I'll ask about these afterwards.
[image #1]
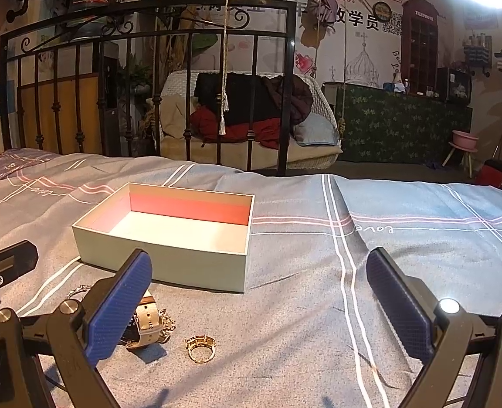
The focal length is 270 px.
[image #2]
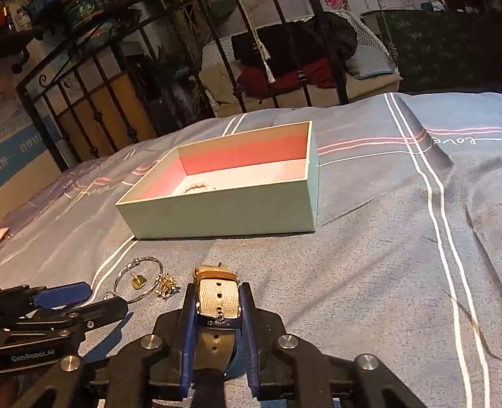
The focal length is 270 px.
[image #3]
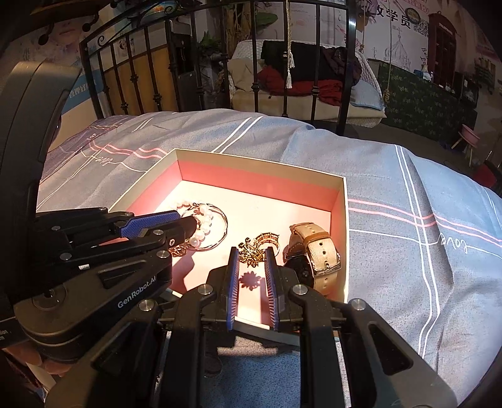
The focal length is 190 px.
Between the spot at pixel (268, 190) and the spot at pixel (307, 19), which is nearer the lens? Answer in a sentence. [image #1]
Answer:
The spot at pixel (268, 190) sits closer.
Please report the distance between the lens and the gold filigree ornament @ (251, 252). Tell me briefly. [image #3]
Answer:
Around 17.0 centimeters.
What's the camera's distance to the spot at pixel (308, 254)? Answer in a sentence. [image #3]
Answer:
I'd say 10.8 centimeters.
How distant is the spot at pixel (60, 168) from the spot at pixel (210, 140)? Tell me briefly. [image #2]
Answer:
Estimated: 112.9 centimeters.
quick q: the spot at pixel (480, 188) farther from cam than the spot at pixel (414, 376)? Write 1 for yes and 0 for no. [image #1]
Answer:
1
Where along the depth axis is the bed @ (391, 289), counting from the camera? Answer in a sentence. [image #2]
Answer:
The depth is 13.7 centimeters.
